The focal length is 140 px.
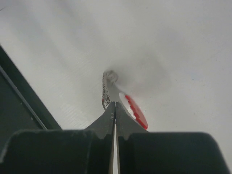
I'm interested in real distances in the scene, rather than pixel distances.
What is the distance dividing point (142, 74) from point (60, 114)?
0.650 ft

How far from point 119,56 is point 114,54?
1.1 centimetres

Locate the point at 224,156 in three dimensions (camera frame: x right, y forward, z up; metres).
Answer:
(0.247, 0.319, -0.154)

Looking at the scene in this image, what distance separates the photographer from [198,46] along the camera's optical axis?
308mm

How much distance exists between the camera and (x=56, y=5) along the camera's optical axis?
0.979 feet

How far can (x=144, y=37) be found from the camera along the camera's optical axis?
0.999 ft

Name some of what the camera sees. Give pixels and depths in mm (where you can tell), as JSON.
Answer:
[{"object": "keyring", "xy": [106, 91]}, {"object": "red plastic segment", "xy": [134, 110], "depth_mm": 304}]

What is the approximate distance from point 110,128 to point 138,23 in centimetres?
27.9

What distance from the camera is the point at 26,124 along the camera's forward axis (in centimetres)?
30.4

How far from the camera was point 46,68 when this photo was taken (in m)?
0.302

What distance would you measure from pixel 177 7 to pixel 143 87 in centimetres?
19.0

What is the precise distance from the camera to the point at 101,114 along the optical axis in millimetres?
309

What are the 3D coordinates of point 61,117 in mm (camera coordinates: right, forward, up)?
(-119, 307, -62)

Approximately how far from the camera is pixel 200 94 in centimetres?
31.2

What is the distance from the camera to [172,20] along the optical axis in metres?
0.304
